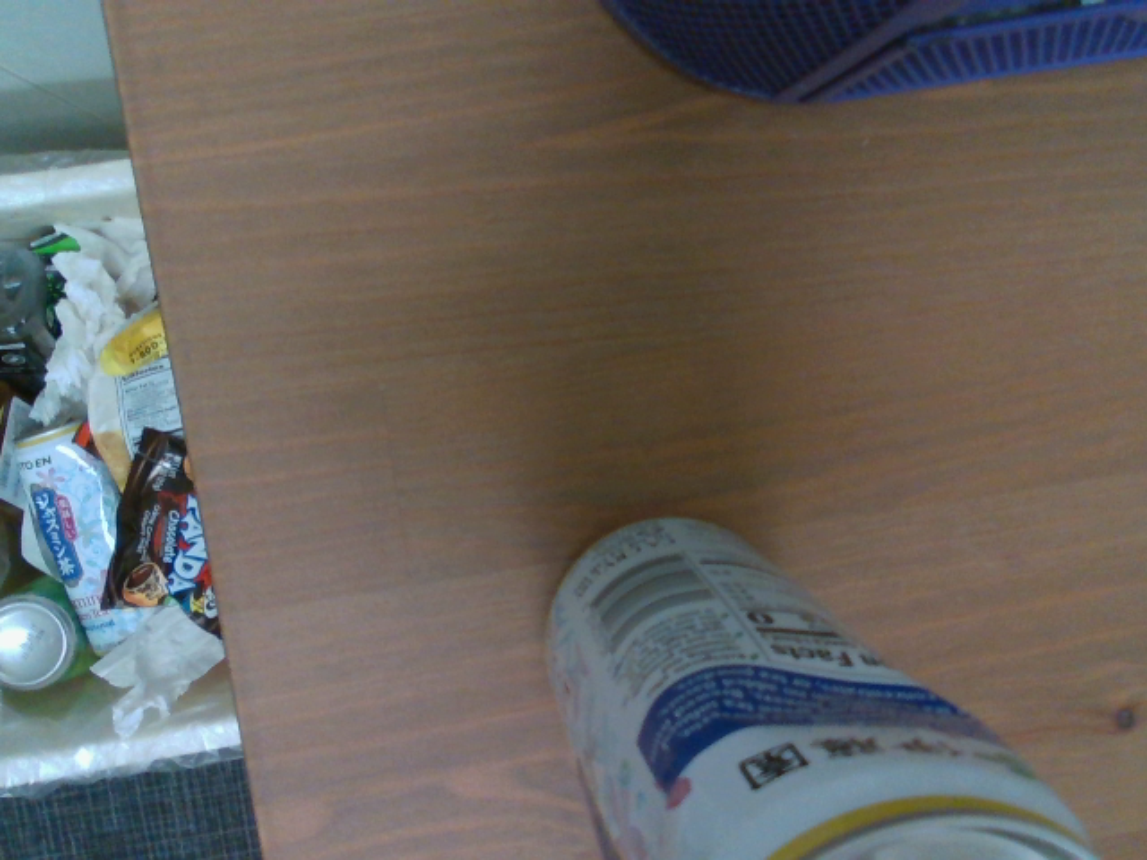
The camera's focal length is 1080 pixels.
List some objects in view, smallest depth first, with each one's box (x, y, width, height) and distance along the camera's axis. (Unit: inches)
1. blue plastic basket: [604, 0, 543, 102]; 7.7 in
2. yellow and white food wrapper: [88, 305, 95, 184]; 24.2 in
3. white trash bin: [0, 158, 242, 639]; 24.2 in
4. crumpled white tissue: [30, 219, 126, 207]; 24.3 in
5. brown candy wrapper: [102, 428, 118, 208]; 25.2 in
6. green can: [0, 577, 97, 115]; 25.3 in
7. crumpled white tissue: [91, 604, 133, 134]; 25.4 in
8. clear plastic bottle: [0, 245, 56, 146]; 25.6 in
9. crushed white drink can: [16, 425, 138, 231]; 25.7 in

